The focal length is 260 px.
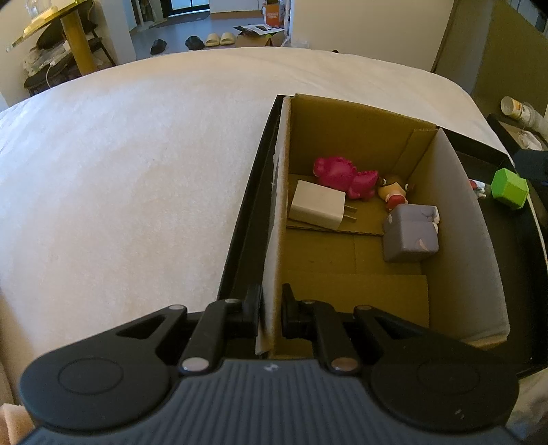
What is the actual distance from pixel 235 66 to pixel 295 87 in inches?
5.35

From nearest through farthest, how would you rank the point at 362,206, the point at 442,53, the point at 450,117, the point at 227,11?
the point at 362,206 → the point at 450,117 → the point at 442,53 → the point at 227,11

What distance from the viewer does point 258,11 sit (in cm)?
169.3

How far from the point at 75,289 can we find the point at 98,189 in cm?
13.1

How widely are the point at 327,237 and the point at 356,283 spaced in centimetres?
5.0

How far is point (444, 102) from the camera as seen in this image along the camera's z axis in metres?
0.37

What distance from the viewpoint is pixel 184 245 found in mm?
226

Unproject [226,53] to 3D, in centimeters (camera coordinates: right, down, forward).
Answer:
(-9.3, -36.9, 43.9)

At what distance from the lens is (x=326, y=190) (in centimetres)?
21.8

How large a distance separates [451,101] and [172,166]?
52.4 centimetres

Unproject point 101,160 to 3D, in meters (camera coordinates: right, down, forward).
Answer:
(-0.237, -0.097, 0.292)

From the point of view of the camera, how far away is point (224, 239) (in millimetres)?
230

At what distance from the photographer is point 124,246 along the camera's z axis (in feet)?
0.74

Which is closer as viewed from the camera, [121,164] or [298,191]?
[298,191]

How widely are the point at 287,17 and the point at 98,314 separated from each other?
1686 mm

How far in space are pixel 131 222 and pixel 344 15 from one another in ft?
4.66

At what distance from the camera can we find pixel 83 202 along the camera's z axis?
0.26 metres

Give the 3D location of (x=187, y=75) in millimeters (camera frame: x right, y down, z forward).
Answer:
(-155, -288, 398)

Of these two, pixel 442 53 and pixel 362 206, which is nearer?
pixel 362 206

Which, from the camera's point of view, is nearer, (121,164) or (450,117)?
(121,164)

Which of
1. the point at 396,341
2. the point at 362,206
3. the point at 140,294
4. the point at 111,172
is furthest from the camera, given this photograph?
the point at 111,172

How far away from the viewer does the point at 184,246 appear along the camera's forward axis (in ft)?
0.74

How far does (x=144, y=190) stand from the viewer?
261 mm
